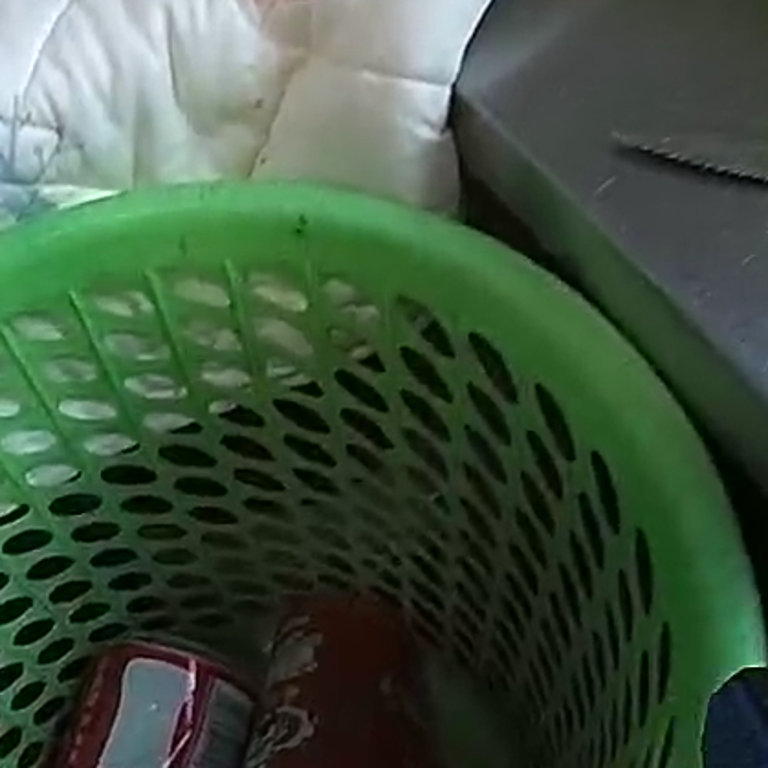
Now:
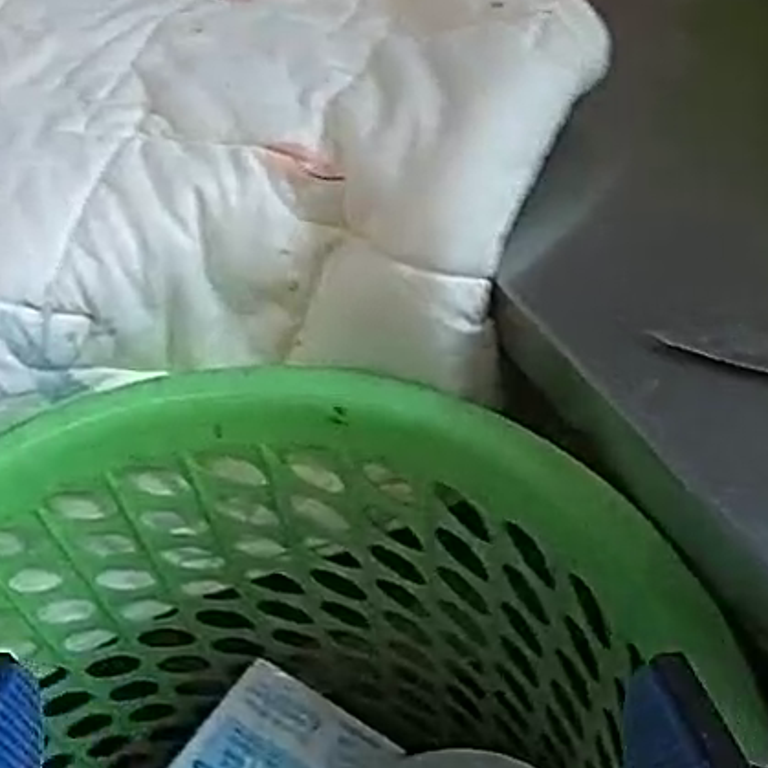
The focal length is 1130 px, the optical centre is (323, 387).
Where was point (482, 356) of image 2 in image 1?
[444, 164]
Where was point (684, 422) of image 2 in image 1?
[644, 216]
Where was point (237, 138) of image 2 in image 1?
out of view
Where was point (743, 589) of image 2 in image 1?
[705, 380]
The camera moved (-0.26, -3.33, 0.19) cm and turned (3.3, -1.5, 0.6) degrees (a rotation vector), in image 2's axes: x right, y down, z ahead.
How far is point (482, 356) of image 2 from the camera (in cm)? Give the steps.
Same point in image 1: (444, 164)
Lens distortion: small
Without the rotation = (444, 164) rotated by (-3.3, 1.5, -0.6) degrees = (471, 229)
Disparity in y = 229 − 356 = -127 px
Pixels from centre = 229 − 387 = -158 px
Depth = (focal length × move down − pixels from centre × move ahead) ÷ disparity = (1130 × (-3.33) − (-158) × 0.19) ÷ (-127) = (-3762.9 − (-30.02)) ÷ (-127) = -3732.88 ÷ (-127) = 29.4 cm
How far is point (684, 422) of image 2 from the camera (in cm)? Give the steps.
Same point in image 1: (644, 216)
Lens distortion: too large to triangulate
Depth ≈ 24.5 cm
